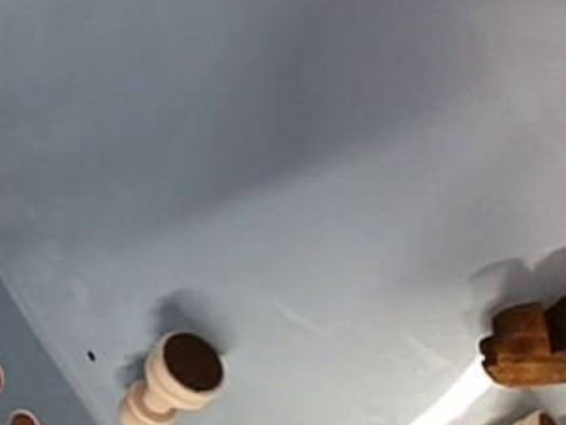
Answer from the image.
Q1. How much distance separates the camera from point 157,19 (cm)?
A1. 11.6 centimeters.

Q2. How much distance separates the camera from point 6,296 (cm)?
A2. 14.1 centimeters.

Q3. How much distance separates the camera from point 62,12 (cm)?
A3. 12.0 centimeters.

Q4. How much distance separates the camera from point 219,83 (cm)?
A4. 11.8 centimeters.

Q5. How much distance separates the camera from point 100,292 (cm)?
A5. 13.8 centimeters.

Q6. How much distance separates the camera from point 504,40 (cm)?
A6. 10.5 centimeters.

